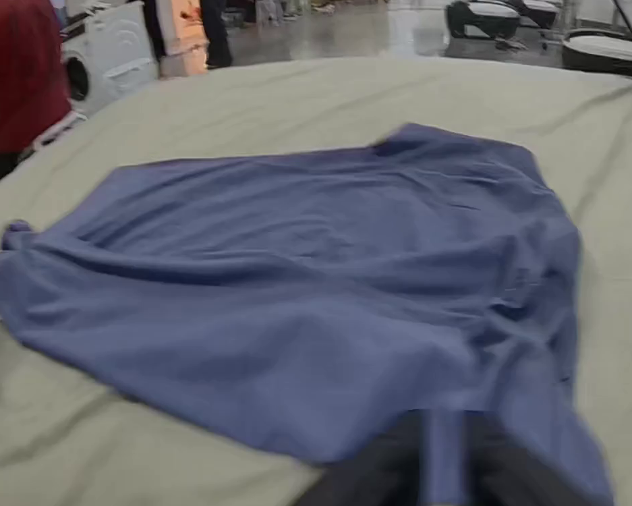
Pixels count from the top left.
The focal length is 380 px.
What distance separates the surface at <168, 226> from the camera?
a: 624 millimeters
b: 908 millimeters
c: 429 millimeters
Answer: c
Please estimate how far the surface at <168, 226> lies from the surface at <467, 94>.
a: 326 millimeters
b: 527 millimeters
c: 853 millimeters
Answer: b
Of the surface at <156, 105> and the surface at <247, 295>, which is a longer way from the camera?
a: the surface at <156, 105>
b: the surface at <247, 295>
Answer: a
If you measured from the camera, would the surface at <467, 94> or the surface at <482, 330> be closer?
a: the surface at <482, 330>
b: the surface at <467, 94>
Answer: a
